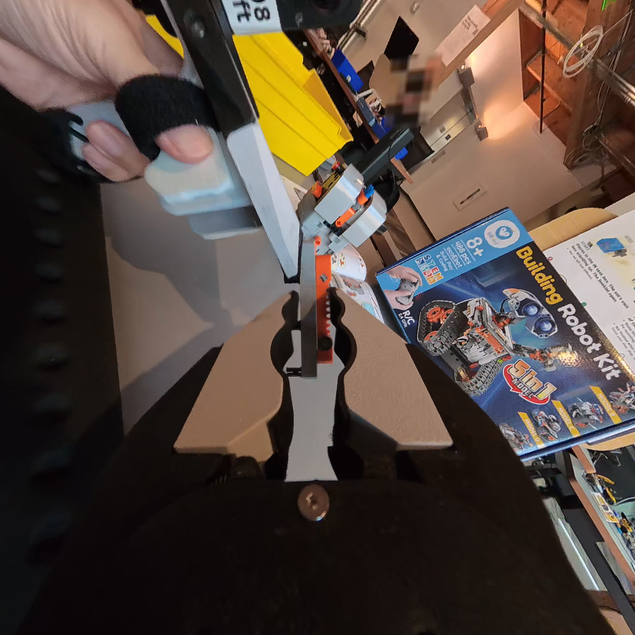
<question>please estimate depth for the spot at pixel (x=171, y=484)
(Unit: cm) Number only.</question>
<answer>5.7</answer>
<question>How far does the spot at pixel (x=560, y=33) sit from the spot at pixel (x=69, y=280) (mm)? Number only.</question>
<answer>6062</answer>
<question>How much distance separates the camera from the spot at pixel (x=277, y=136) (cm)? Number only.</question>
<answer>41.5</answer>
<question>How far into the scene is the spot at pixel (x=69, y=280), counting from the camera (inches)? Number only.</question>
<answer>5.2</answer>
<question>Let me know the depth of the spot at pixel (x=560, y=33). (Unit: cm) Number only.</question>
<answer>353.1</answer>
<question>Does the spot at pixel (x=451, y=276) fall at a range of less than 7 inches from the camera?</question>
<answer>no</answer>
